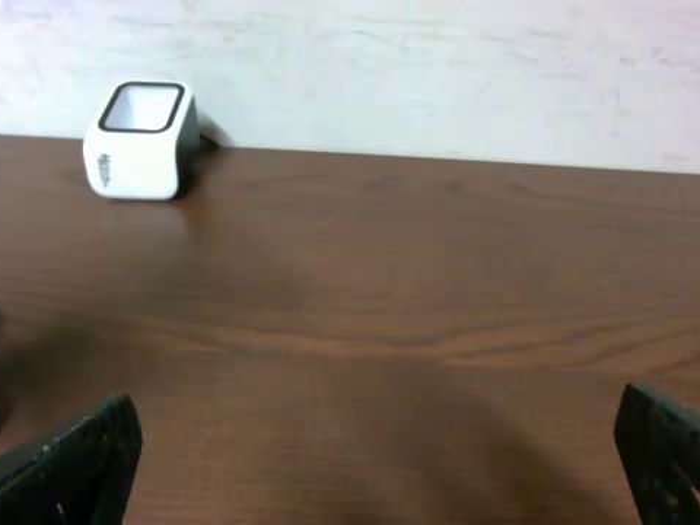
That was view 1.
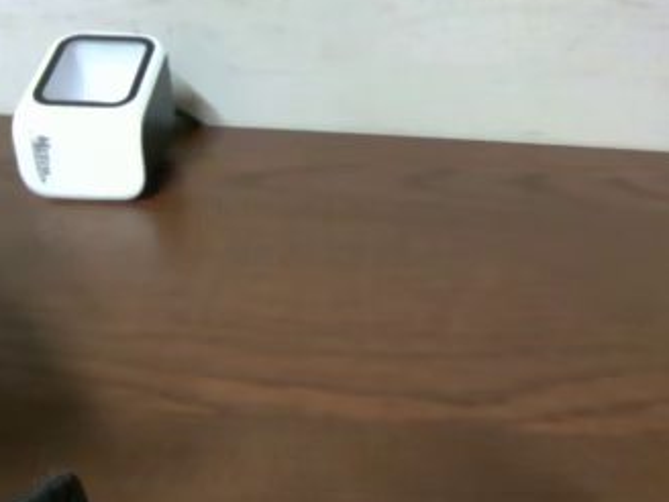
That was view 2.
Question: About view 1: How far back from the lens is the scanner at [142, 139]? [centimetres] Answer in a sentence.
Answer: The scanner at [142, 139] sits about 43.6 centimeters away.

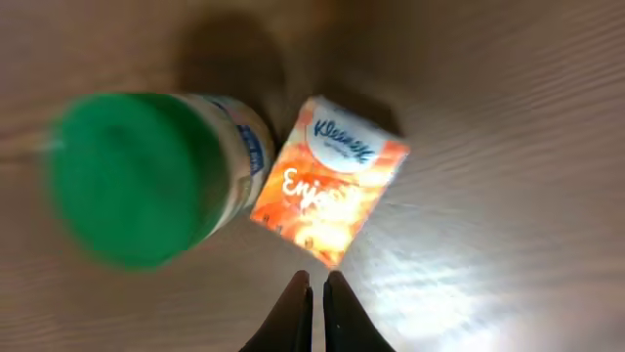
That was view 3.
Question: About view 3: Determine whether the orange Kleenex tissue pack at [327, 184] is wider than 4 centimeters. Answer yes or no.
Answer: yes

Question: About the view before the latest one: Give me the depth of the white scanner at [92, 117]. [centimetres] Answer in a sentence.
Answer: The depth is 43.6 centimeters.

